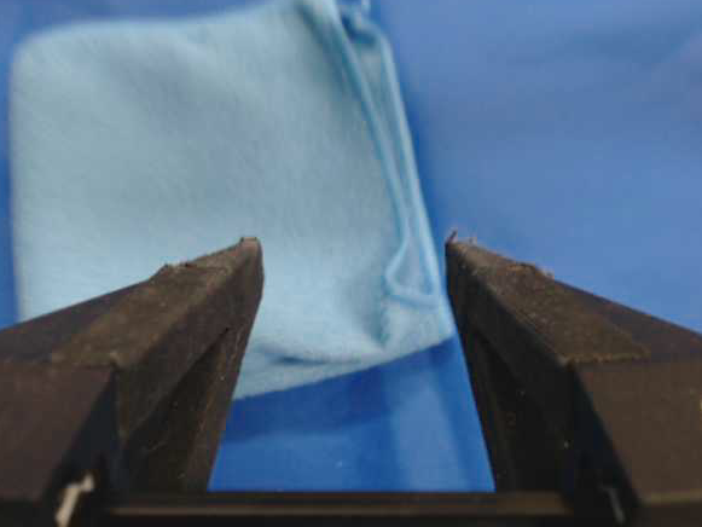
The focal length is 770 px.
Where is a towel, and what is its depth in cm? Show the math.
Position in the image: (172, 139)
Opposite edges: (14, 236), (415, 166)
Span in the image = sqrt((415 - 14)^2 + (236 - 166)^2) = 407 px
Actual span: about 14.7 cm
Depth = focal length * actual span / span in the image = 770 * 14.7 / 407 = 27.8 cm
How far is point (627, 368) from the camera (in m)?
0.092
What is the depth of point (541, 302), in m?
0.117
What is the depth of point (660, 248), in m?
0.274
